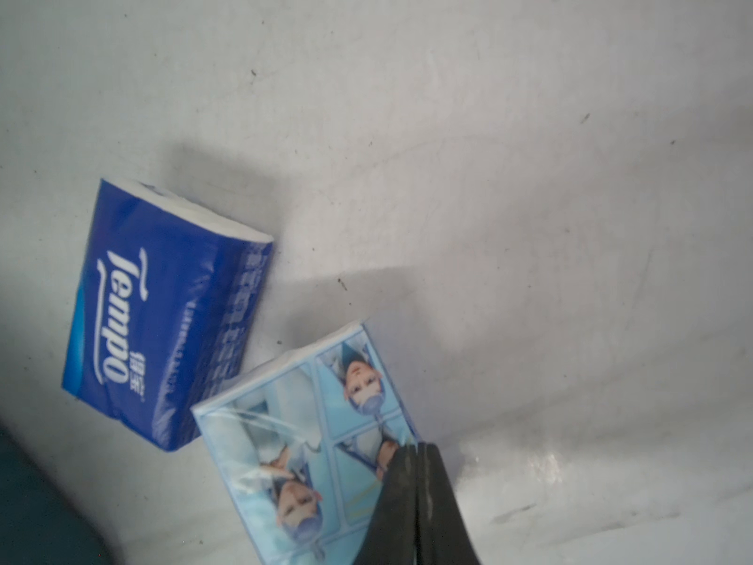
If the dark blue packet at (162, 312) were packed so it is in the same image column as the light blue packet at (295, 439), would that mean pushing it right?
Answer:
Yes.
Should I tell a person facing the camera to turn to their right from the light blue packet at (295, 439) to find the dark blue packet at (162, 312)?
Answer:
Yes.
